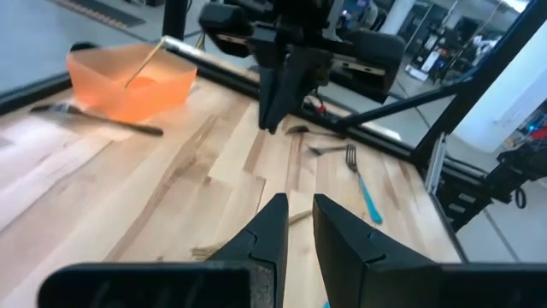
Depth to the orange bin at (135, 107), please. Measure in millimeters.
=> 436 mm.
How far should the hand move laterally to line up with the orange bin? Measure in millimeters.
=> 234 mm to the left.
You're trying to reach the blue handle at (374, 215). Move left or right?
=> Right.
